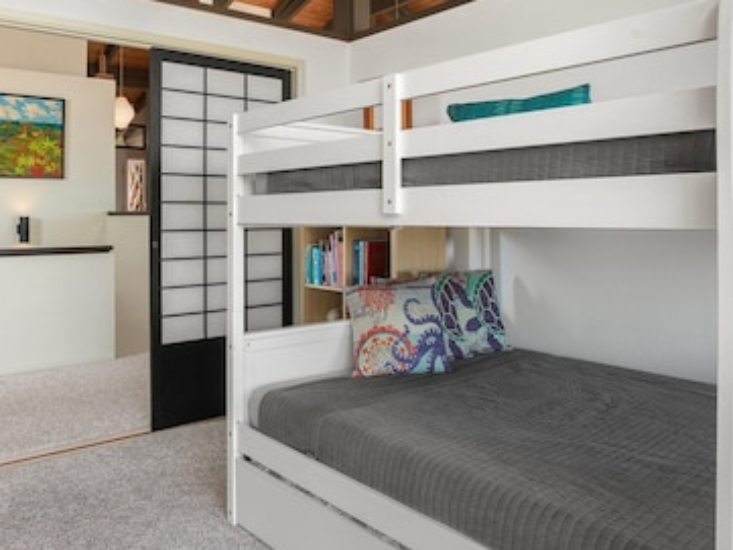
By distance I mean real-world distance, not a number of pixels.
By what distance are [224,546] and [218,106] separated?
2.30m

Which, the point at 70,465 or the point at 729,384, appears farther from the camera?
the point at 70,465

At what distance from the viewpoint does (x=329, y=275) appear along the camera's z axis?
342 centimetres

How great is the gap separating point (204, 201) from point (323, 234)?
684mm

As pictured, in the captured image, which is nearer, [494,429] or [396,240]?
[494,429]

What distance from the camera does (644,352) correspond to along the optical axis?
266 centimetres

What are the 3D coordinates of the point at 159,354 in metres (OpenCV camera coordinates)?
(-1.06, 0.40, 3.31)

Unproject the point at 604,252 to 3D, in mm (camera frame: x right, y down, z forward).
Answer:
(925, -96, 2741)

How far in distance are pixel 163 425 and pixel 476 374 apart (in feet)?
5.60

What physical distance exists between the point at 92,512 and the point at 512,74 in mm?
2050

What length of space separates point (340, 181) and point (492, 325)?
117cm

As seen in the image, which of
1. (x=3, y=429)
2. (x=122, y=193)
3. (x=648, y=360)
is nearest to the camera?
(x=648, y=360)

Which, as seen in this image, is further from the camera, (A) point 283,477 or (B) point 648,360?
(B) point 648,360

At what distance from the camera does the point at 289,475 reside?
2051 millimetres

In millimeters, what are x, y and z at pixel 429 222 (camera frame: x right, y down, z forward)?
(148, -132, 1633)

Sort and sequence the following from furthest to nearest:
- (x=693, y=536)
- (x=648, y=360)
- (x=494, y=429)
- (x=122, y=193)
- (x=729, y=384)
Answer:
1. (x=122, y=193)
2. (x=648, y=360)
3. (x=494, y=429)
4. (x=693, y=536)
5. (x=729, y=384)

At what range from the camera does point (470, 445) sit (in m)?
1.72

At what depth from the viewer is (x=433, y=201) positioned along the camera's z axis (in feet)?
5.35

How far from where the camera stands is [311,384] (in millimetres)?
2281

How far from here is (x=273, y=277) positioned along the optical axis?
12.6 feet

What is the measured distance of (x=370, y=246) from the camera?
10.6 ft

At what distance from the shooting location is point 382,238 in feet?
10.9

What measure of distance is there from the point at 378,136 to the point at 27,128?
5249 mm
